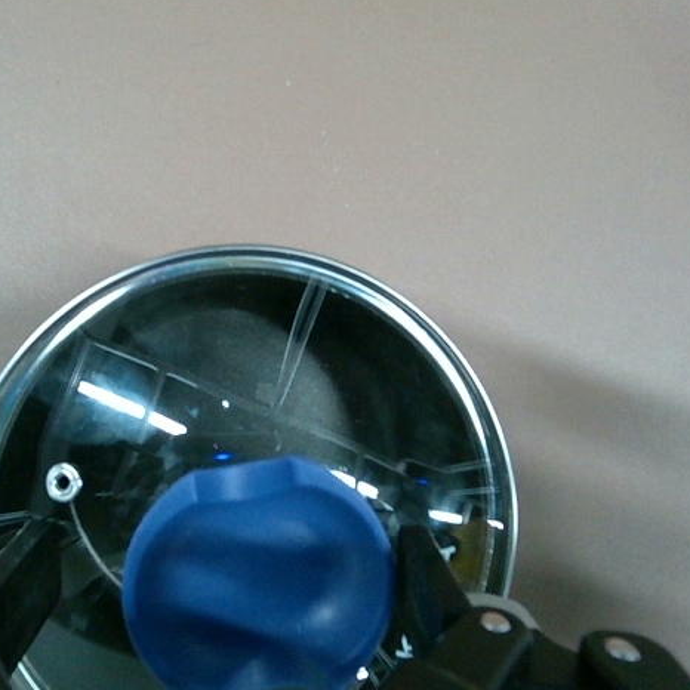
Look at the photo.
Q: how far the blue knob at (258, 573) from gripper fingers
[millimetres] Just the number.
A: 36
